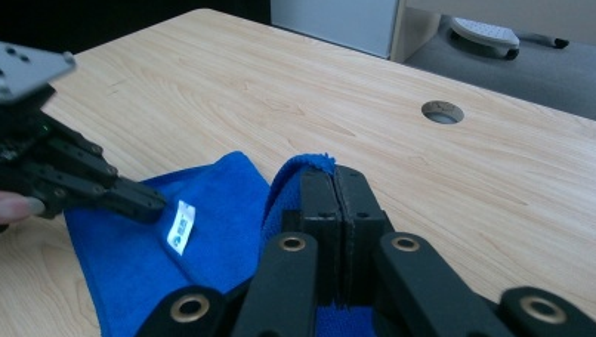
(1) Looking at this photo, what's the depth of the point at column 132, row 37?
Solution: The point at column 132, row 37 sits 58.4 cm from the camera.
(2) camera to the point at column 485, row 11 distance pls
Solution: From the viewpoint of this photo, the point at column 485, row 11 is 124.9 cm away.
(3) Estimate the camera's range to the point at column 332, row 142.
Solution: The range from the camera to the point at column 332, row 142 is 35.8 cm.
